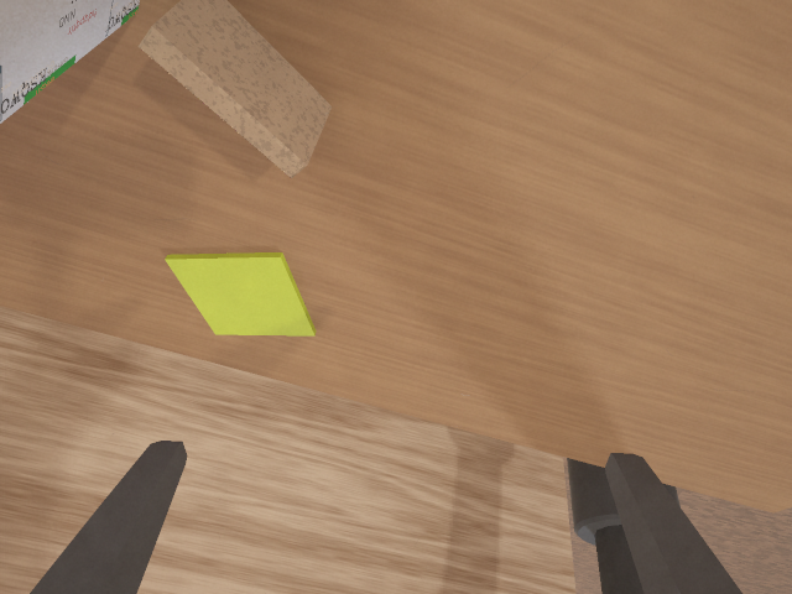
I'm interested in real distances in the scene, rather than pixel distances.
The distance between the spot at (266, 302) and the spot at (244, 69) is 14.4 cm.
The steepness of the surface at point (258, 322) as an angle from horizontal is 0°.
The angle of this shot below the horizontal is 41°.
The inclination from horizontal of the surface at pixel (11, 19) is 90°.
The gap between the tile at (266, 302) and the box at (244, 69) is 7.9 cm.
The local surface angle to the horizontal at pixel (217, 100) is 0°.
